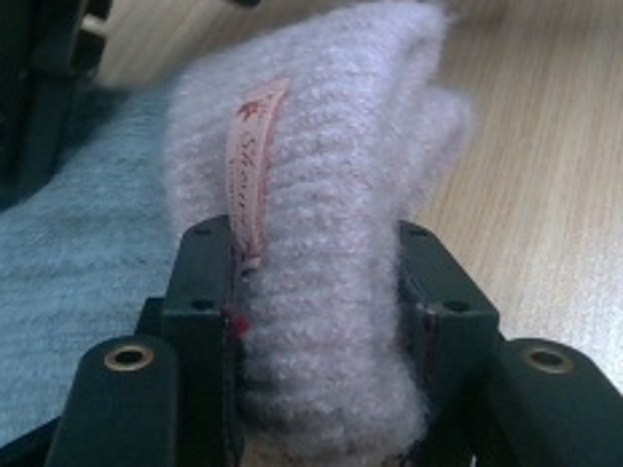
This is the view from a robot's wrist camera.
What distance is point column 159, row 55 from the camera at, in centimetres? Roughly is fine.
19 centimetres
Depth of the pink cuff seen at column 312, row 197 from the viewer, in centimetres? Roughly is fine.
9 centimetres
How much distance separates the camera from point column 535, row 379, in centimetres? Roughly is fine.
7 centimetres
Tell me how far into the scene point column 189, row 49 sits, measured from the camera. In centimetres, please. Roughly is fine.
18 centimetres
what is distance between point column 280, row 369 and the pink cuff seen at column 312, row 197
In centimetres, please. Roughly is fine.
3 centimetres
Compute the depth of point column 479, row 140 in camera coordinates. In centimetres, please. Roughly is fine.
15 centimetres
i need the depth for point column 280, row 369
In centimetres, please. Roughly is fine.
8 centimetres
When you look at this photo, can you tell me which of the two, point column 522, row 170 or point column 476, row 44, is positioned farther away from the camera that took it?
point column 476, row 44
